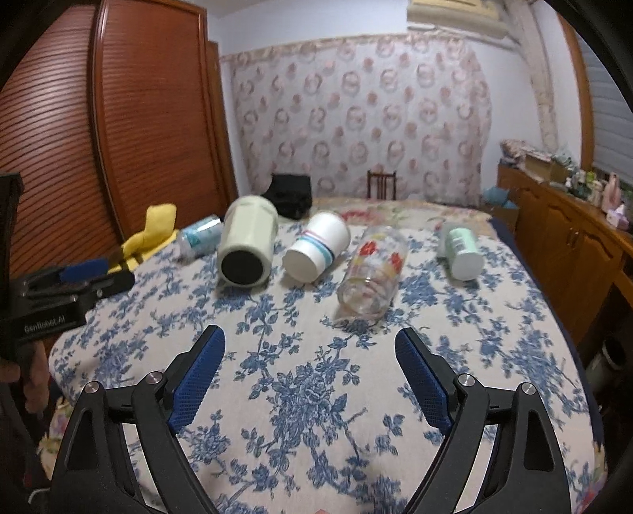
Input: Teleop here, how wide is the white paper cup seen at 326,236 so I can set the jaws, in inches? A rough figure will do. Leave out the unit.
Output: 2
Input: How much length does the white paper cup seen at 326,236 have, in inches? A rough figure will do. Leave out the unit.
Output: 4
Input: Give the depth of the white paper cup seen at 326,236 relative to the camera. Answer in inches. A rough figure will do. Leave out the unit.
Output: 12
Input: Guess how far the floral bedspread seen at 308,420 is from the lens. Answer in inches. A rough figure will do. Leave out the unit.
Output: 6
